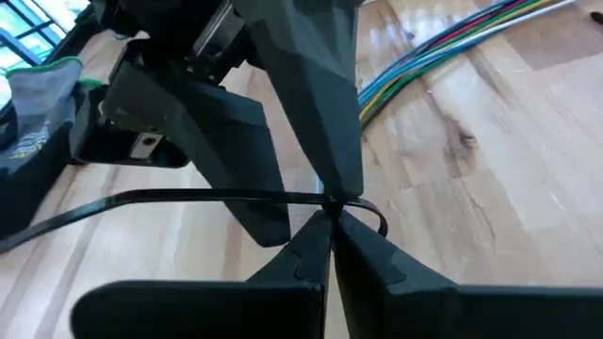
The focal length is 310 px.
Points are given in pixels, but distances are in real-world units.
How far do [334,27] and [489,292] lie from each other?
89mm

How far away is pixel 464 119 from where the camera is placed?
6.65 inches

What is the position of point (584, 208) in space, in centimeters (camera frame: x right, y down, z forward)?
(11.8, 1.5, 12.6)

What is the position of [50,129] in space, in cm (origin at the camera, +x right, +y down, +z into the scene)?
(-25.6, -4.4, 30.4)

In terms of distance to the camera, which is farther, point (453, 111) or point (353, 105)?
point (453, 111)

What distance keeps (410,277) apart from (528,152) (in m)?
0.127

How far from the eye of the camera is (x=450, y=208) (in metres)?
0.144

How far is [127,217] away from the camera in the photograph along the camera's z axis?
21.6cm

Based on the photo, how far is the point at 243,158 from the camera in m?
0.111

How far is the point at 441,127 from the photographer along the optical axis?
17.1 centimetres

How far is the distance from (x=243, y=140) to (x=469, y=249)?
0.350ft

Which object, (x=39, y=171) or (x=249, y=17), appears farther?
(x=39, y=171)

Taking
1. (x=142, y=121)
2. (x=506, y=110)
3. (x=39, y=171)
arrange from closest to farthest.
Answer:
1. (x=142, y=121)
2. (x=506, y=110)
3. (x=39, y=171)

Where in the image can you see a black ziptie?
[189, 197]

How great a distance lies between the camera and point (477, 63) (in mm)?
189

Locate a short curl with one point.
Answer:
(382, 217)

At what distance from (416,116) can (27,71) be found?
0.426 m

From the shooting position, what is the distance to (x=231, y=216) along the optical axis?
7.29 inches

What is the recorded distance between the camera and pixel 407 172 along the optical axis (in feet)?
0.532
